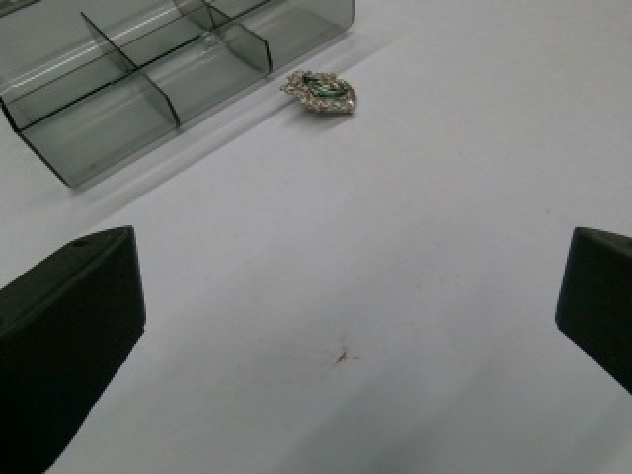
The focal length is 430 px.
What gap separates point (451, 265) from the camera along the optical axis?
0.164 metres

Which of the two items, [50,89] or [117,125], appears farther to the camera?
[50,89]

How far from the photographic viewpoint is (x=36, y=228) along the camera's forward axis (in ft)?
0.660

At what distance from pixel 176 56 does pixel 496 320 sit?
22.7 cm

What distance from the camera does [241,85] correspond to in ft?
0.750

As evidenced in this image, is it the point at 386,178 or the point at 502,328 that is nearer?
the point at 502,328

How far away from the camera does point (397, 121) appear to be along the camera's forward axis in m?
0.212

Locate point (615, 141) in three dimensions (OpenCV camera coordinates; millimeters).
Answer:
(133, -43, 188)

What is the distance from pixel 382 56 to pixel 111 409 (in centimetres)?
21.7

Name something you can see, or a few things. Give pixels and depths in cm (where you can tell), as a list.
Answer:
- brooch [322,91]: 21.7 cm
- box [145,68]

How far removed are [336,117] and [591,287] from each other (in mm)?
158

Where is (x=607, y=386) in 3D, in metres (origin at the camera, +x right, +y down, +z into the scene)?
(0.092, 0.047, 0.134)

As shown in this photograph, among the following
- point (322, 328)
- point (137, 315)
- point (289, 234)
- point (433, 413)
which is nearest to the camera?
point (137, 315)

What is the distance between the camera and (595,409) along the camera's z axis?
131mm

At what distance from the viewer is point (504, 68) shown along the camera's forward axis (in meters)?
0.224

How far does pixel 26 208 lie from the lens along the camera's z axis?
209mm

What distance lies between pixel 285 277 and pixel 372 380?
0.170 feet

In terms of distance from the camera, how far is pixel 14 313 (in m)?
0.061
